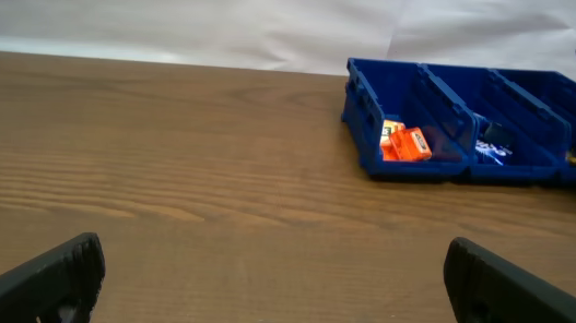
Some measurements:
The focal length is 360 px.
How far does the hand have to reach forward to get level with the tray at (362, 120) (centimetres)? The tray at (362, 120) is 30.4 centimetres ahead.
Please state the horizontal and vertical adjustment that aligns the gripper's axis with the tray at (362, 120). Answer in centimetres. The gripper should go 9.0 centimetres to the right and 10.1 centimetres down.
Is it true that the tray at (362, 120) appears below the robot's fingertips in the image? No.
